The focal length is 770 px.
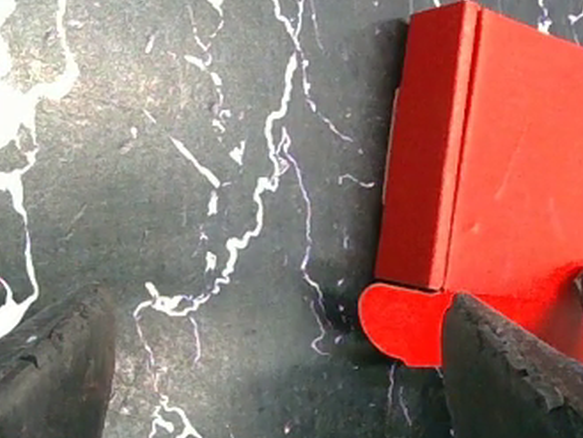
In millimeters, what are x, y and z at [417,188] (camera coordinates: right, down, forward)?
(36, -9, 219)

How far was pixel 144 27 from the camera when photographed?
0.19m

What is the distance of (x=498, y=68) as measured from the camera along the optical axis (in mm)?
219

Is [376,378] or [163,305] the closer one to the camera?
[163,305]

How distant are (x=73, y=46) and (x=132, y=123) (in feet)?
0.07

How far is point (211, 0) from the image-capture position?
197 millimetres

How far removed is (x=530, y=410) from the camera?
96 mm

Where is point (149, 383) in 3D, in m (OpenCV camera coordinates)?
(-0.036, 0.041, 0.192)

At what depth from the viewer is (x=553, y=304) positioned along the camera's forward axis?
0.782ft

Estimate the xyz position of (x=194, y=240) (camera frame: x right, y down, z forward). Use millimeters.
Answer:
(-25, 5, 197)

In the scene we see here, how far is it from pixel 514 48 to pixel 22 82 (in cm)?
13.6

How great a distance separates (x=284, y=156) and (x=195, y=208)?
3.0 centimetres

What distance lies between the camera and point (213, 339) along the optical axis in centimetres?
20.1

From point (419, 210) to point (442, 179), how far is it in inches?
0.45

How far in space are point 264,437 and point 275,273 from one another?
1.77 inches

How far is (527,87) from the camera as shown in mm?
225

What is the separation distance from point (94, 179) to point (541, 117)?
13.2 centimetres

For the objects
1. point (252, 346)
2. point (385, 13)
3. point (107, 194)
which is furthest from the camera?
point (385, 13)

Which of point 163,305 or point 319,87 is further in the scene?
point 319,87

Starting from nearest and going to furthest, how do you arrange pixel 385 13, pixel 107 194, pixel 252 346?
pixel 107 194
pixel 252 346
pixel 385 13

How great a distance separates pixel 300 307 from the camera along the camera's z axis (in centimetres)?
21.6

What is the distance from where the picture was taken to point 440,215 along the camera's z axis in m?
0.21

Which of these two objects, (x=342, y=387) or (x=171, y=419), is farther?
(x=342, y=387)
